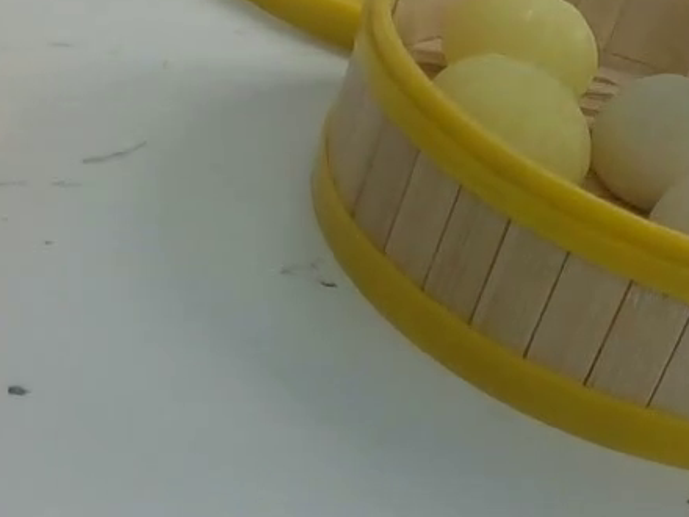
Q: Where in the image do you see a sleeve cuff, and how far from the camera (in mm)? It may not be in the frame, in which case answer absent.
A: absent
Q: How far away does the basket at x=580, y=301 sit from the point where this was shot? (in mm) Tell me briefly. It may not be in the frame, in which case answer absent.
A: 370mm from the camera.
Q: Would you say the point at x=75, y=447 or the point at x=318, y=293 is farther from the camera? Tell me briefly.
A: The point at x=318, y=293, it's more distant.
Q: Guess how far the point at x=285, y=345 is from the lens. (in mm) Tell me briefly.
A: Roughly 387mm from the viewpoint.
